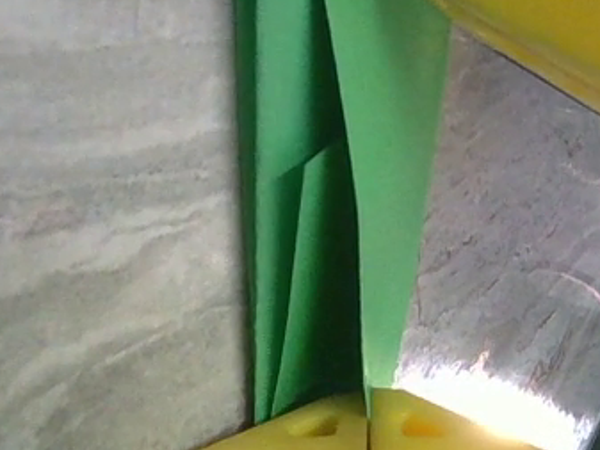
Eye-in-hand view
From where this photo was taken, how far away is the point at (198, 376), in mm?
77 millimetres

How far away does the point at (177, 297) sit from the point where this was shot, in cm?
7.2 centimetres

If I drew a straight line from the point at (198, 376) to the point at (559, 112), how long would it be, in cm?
11.2 centimetres

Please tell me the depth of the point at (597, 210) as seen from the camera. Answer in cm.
20.4 centimetres

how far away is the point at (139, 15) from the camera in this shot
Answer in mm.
59 millimetres

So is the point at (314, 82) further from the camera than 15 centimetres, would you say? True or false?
false

